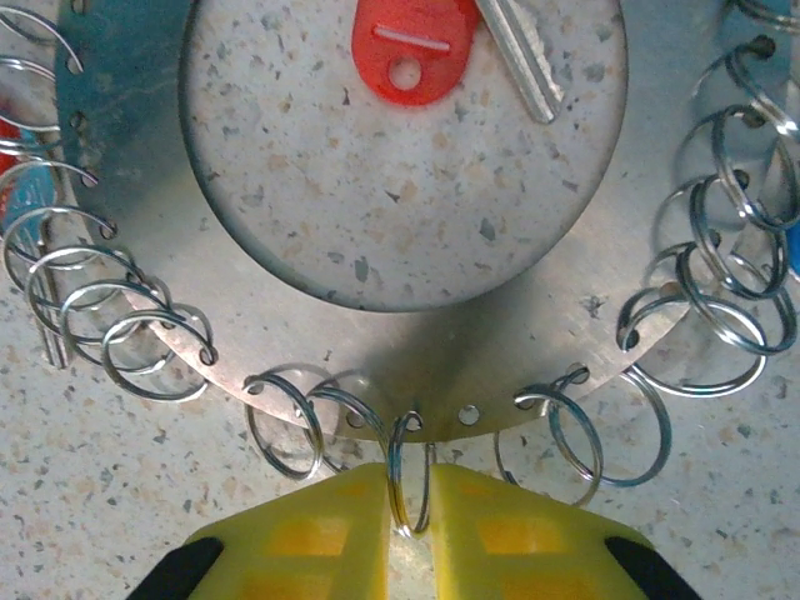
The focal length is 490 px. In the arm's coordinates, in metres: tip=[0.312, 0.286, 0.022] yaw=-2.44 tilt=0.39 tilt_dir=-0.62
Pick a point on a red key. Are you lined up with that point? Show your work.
Red key: at (429, 31)
Going straight down, the gripper lands at: (414, 464)
Gap right in the picture ~ 0.004 m
Gap up in the picture ~ 0.086 m
Picture right, in the arm's axes = (cos(yaw), sin(yaw)) = (cos(-2.44), sin(-2.44)) = (-0.764, -0.645)
Picture up, in the arm's axes = (-sin(yaw), cos(yaw)) = (0.645, -0.764)
Move = gap right * picture right + gap up * picture up = 0.004 * (-0.764, -0.645) + 0.086 * (0.645, -0.764) = (0.052, -0.068) m
Goal = tip + move = (0.312, 0.286) + (0.052, -0.068) = (0.364, 0.218) m
Length of the move = sqrt(0.052**2 + (-0.068)**2) = 0.086 m
Lined up (within 0.02 m)? 0.086 >= 0.02, so no
